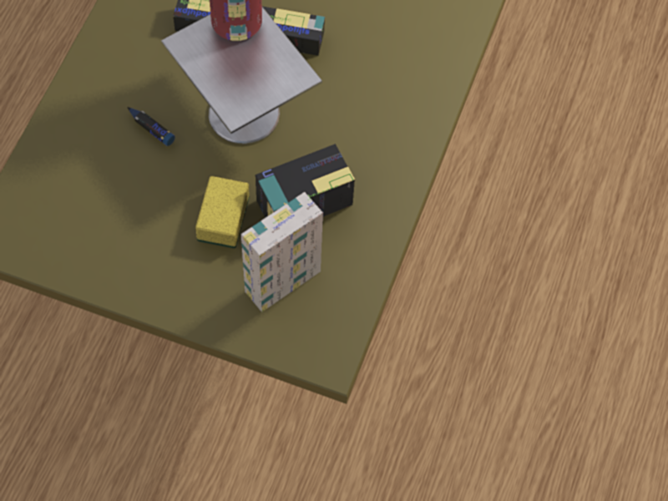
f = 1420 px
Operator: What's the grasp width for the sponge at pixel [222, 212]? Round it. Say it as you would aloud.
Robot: six centimetres
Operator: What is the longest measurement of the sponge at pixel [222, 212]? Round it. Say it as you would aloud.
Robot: nine centimetres
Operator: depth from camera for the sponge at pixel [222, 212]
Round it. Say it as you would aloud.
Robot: one hundred ninety-five centimetres
